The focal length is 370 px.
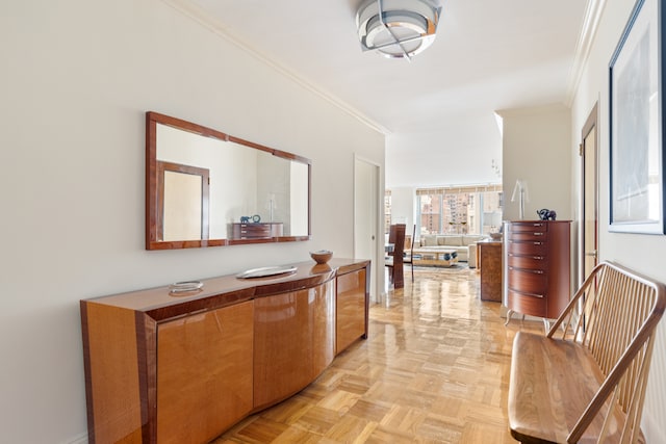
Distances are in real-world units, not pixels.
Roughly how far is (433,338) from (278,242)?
5.45 ft

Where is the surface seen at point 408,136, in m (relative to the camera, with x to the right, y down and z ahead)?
(1.13, -1.28, 5.51)

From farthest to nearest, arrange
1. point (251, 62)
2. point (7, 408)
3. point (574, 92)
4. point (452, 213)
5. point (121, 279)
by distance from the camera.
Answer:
point (452, 213), point (574, 92), point (251, 62), point (121, 279), point (7, 408)

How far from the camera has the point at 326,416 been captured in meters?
2.02

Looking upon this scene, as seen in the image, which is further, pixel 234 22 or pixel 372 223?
pixel 372 223

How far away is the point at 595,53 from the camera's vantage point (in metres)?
2.34

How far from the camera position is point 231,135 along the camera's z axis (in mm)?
2473

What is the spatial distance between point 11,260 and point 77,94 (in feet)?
2.46

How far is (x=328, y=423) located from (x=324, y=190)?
216 cm

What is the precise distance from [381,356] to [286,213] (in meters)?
1.36

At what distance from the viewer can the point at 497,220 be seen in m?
6.60

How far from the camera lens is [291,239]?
3068mm

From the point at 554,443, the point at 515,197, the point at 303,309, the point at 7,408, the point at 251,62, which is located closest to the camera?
the point at 554,443

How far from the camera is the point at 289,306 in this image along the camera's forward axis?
85.0 inches

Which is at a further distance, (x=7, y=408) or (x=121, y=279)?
(x=121, y=279)

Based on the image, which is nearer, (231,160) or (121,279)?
(121,279)

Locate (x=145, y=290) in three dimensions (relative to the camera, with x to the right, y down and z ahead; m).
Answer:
(-0.95, 0.35, 1.85)

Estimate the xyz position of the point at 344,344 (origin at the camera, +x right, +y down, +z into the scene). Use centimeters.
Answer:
(10, 98, 293)

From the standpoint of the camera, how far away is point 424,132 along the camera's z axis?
5.25 metres

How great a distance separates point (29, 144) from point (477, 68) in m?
3.00

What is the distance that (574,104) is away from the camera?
141 inches

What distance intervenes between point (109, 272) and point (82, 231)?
234 millimetres

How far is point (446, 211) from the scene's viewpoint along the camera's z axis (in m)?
10.9
